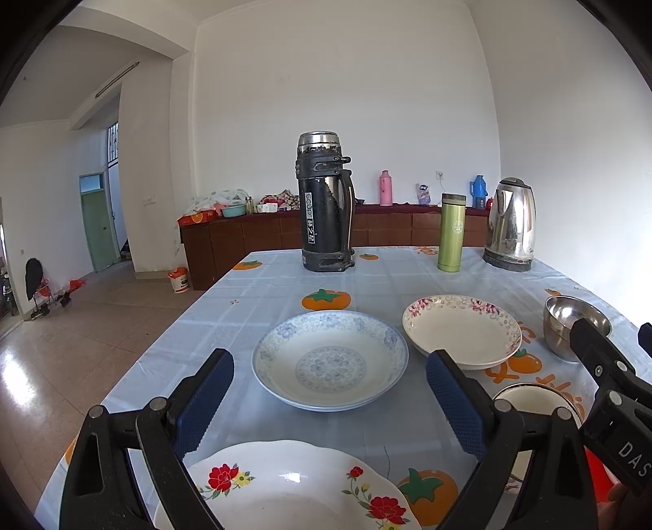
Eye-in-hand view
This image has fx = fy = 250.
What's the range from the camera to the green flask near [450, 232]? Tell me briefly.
The green flask near [450, 232] sits about 20.9in away.
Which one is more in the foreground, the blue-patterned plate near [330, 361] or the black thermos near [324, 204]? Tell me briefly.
The blue-patterned plate is the nearer one.
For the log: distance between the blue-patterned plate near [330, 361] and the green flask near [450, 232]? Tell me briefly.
~16.7in
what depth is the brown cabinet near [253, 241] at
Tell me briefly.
Looks like 93.0in.
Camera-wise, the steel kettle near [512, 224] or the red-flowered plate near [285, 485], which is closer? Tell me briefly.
Closer: the red-flowered plate
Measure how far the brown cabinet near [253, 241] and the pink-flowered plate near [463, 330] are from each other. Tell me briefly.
89.9in or so.
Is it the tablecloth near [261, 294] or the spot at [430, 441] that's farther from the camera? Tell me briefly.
Looks like the tablecloth near [261, 294].
